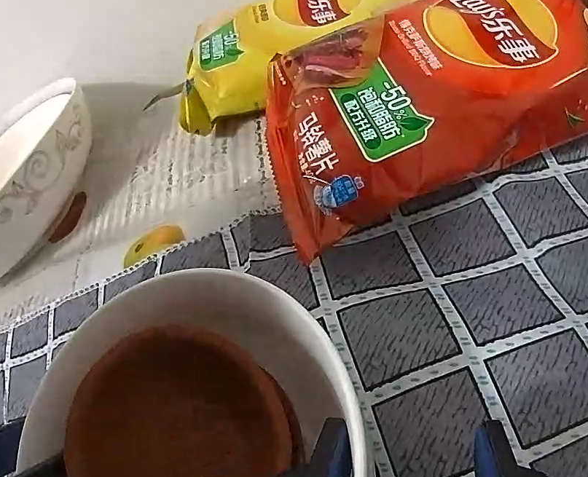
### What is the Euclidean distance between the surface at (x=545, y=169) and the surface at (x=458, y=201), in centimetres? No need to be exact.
5 centimetres

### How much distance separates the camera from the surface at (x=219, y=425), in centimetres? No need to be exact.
12 centimetres

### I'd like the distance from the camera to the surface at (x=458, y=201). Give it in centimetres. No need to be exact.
20 centimetres

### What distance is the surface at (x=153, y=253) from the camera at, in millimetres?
232 millimetres

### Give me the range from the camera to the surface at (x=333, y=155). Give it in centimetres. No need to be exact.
17 centimetres

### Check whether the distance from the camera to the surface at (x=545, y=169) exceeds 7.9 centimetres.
yes

